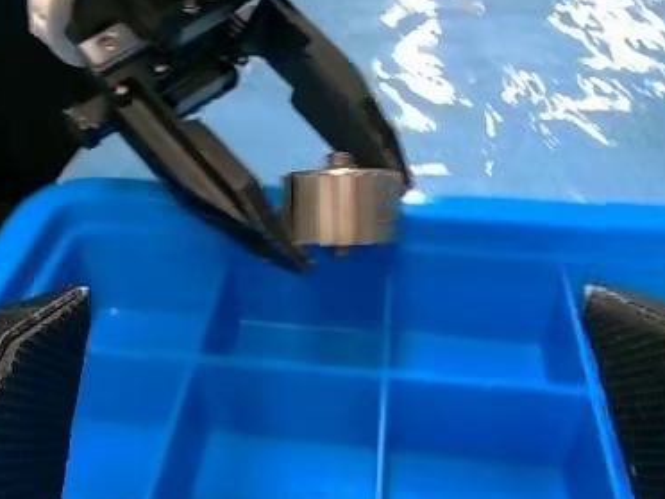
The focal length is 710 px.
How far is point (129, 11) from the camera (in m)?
0.195
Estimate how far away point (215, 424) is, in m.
0.214
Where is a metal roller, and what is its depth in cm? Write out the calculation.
Location: (340, 206)
Edge pixels: (285, 201), (399, 201)
Span in the image = 399 - 285 = 114 px
Real span ≈ 3.4 cm
Distance = focal length * real span / span in the image = 710 * 3.4 / 114 = 21.2 cm
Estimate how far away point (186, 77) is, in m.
0.223
